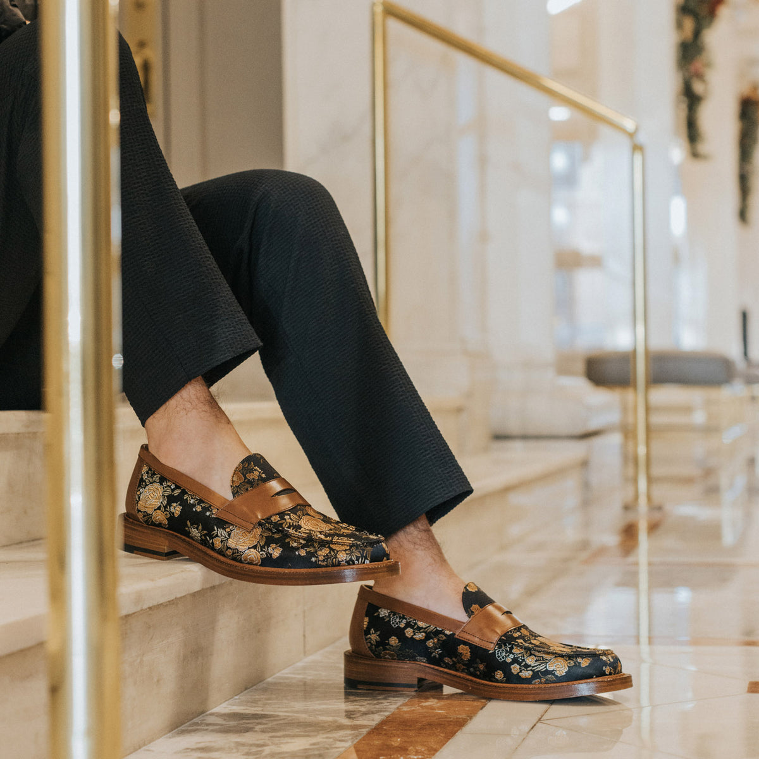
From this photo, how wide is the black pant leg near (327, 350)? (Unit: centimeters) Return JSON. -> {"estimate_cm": 18}
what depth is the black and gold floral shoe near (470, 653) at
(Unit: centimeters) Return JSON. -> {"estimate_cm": 150}
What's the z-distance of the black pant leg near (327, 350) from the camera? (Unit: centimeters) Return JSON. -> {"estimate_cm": 152}
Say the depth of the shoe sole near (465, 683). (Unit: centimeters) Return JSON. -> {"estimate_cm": 151}
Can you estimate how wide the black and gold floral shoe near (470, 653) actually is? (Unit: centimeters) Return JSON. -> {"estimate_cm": 10}
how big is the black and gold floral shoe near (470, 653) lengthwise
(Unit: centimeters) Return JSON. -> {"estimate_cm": 29}
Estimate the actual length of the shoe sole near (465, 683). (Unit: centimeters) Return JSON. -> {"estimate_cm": 30}
